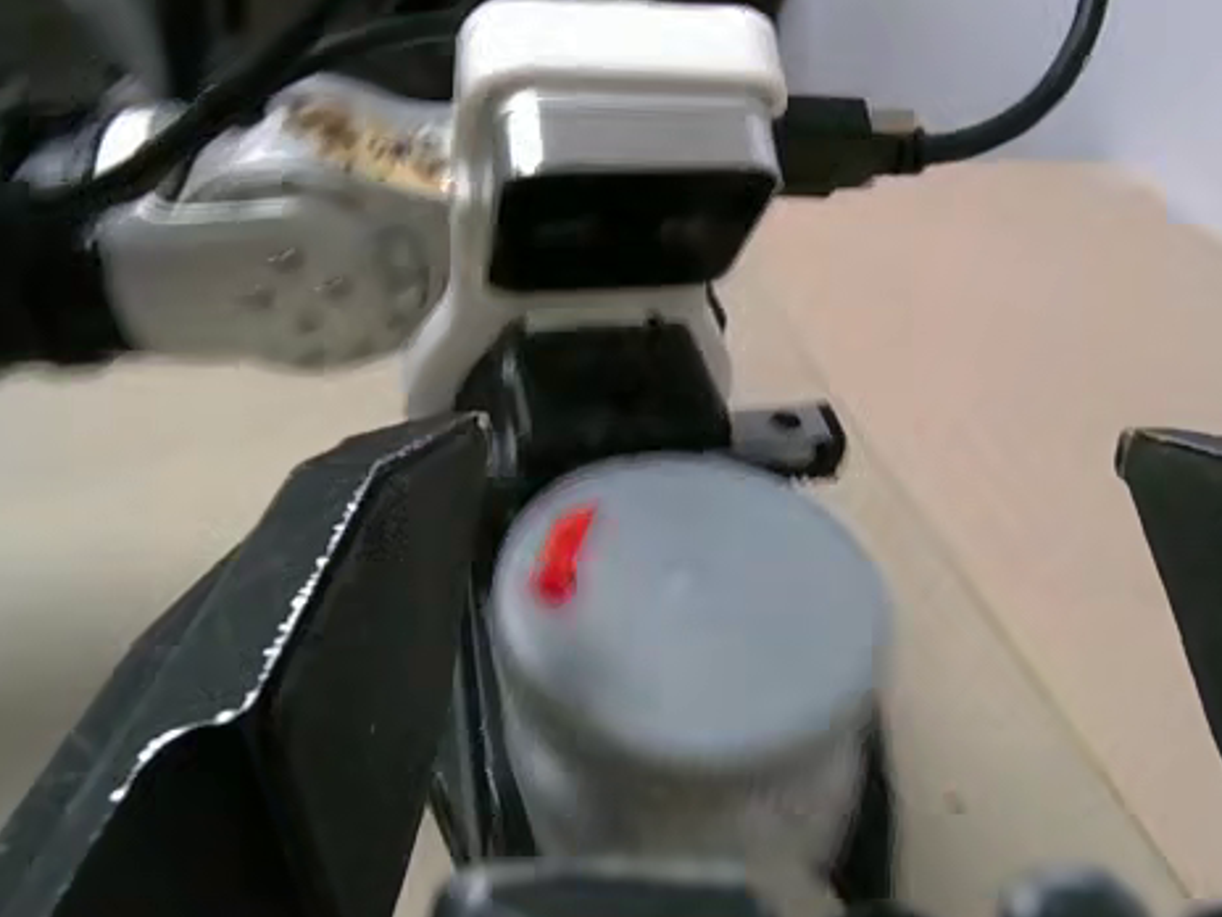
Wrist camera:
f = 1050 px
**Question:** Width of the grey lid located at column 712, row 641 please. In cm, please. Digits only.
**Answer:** 4.5

